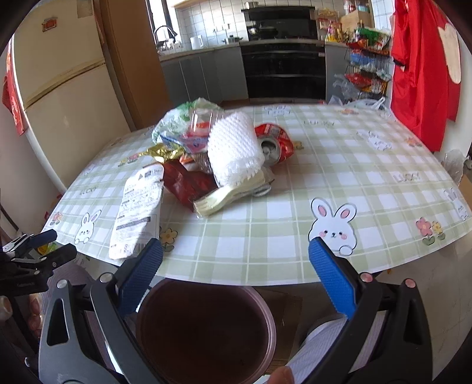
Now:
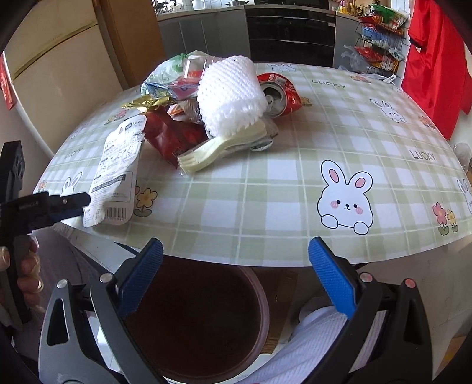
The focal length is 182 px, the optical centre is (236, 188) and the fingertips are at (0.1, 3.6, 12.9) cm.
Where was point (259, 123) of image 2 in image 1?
[259, 173]
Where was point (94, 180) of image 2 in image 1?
[118, 219]
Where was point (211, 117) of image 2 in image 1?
[221, 172]
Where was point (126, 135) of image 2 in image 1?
[146, 182]
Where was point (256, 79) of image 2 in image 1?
[254, 134]
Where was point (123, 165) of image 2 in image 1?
[147, 209]
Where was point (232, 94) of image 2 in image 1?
[236, 152]
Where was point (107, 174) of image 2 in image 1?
[131, 214]
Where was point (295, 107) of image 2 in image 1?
[288, 154]
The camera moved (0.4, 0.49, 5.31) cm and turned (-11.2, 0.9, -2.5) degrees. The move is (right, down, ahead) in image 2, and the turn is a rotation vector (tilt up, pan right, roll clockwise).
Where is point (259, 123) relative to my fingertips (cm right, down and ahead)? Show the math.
In image 1: (259, 173)
Lens distortion: too large to triangulate
Depth by eye ≈ 20.2 cm
Right of the camera ≈ 2.7 cm
Down from the camera ≈ -7.7 cm
Offset = (right, down, depth) - fingertips = (2.7, -7.7, 20.2) - (0.1, 3.6, 12.9) = (2.6, -11.3, 7.3) cm
Between the fingers? no
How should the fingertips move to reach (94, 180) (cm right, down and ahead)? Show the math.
In image 1: (118, 219)
Lens distortion: too large to triangulate
Depth by eye ≈ 21.6 cm
Right of the camera ≈ -21.7 cm
Down from the camera ≈ -1.2 cm
Offset = (right, down, depth) - fingertips = (-21.7, -1.2, 21.6) - (0.1, 3.6, 12.9) = (-21.8, -4.8, 8.7) cm
Between the fingers? no
